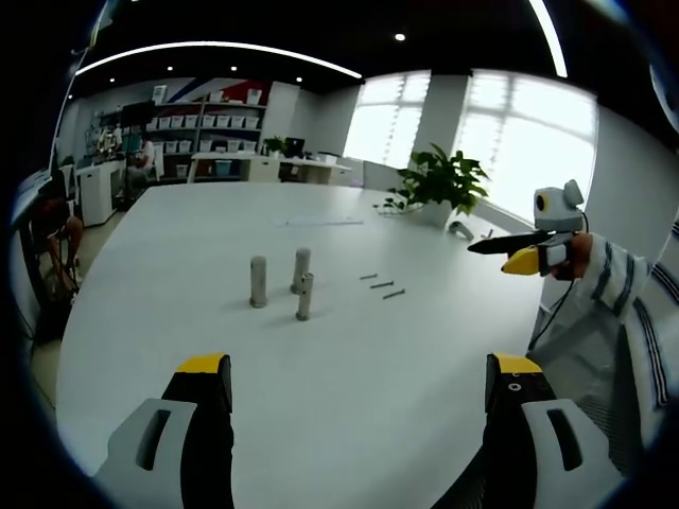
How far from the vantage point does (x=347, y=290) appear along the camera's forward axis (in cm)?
35.4

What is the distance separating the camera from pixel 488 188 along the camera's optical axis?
2.153 meters

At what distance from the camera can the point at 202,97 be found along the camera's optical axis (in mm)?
3115

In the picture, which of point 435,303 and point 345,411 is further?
point 435,303

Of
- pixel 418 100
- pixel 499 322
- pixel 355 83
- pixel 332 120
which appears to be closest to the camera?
pixel 499 322

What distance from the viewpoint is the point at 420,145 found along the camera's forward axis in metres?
2.747

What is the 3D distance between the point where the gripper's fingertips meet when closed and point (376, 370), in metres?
0.127

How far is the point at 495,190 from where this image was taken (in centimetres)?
208.6

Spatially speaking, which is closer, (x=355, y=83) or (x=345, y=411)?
(x=345, y=411)

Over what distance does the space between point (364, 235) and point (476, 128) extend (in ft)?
8.487

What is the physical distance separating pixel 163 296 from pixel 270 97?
5767mm

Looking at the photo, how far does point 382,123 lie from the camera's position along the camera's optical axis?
336.0cm

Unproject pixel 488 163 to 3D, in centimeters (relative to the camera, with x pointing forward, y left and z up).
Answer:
(209.3, -154.9, 110.6)

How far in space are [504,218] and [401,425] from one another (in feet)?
8.233

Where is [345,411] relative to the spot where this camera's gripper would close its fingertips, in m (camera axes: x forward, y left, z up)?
(0.056, 0.012, -0.082)

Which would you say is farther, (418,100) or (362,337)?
(418,100)

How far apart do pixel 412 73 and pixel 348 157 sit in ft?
6.845

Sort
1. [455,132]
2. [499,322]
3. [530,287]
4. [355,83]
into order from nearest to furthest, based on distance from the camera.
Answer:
[499,322]
[530,287]
[455,132]
[355,83]

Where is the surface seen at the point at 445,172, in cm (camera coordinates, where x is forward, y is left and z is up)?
(87.0, -39.3, 37.9)

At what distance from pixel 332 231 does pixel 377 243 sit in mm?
119

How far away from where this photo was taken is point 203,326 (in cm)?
20.9

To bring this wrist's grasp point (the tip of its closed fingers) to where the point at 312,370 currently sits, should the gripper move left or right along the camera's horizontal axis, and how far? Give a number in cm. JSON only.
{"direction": "left", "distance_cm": 4.7}

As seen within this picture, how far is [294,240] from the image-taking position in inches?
18.71

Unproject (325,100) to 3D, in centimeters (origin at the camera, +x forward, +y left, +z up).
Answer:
(461.4, 75.0, 403.4)

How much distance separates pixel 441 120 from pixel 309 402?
10.517 ft

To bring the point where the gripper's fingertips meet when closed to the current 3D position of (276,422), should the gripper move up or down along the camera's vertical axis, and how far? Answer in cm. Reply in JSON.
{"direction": "down", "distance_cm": 8.0}

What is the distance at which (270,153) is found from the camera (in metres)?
2.981
